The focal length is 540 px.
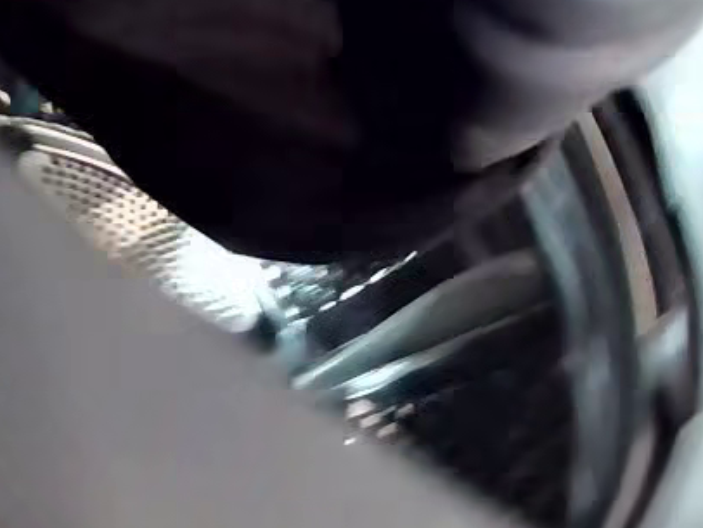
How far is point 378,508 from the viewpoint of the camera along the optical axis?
0.052 meters

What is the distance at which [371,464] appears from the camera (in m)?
0.055

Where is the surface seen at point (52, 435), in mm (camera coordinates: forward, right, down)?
(41, -24, 14)

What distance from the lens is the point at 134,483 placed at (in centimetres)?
4.2

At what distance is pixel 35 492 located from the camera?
0.126 ft

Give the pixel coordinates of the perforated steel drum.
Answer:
(101, 203)

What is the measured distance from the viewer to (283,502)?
0.047 m

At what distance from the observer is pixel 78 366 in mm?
46

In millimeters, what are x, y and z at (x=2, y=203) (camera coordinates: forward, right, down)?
(60, -41, -7)

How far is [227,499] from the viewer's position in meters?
0.045

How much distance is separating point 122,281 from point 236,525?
26 mm

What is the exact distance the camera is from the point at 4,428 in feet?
0.131

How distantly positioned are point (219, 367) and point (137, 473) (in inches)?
0.50
